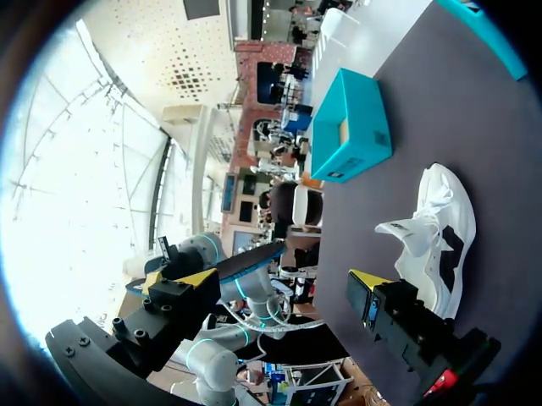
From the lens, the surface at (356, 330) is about 440 mm away.
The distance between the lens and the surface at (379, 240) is 439 mm.
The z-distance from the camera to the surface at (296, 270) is 2252 mm.
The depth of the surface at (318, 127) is 774 mm.
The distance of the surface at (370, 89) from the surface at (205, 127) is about 7360 mm.
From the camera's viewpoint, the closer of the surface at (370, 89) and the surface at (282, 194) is the surface at (370, 89).
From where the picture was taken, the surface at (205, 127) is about 6233 mm away.
